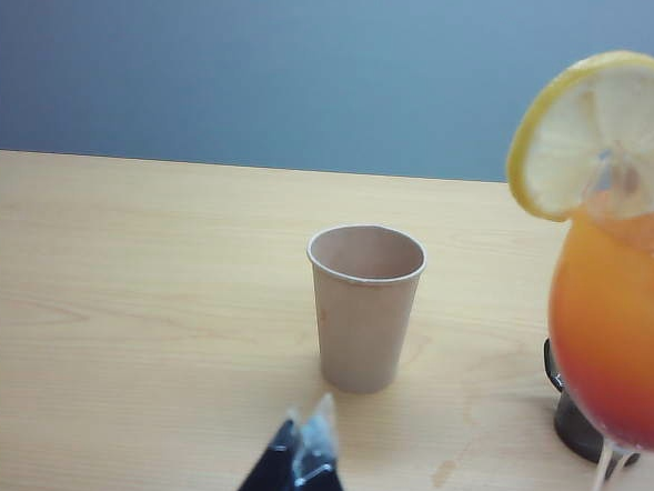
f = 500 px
The camera sees the slice at pixel x=600, y=132 at a depth of 14.8 cm.
The distance separating point x=153, y=464 and the slice at pixel x=600, y=132 is roughly 27.0 cm.
The depth of point x=480, y=160 is 69.4 cm.
From the viewpoint of this photo, point x=153, y=464 is 28.3 cm away.
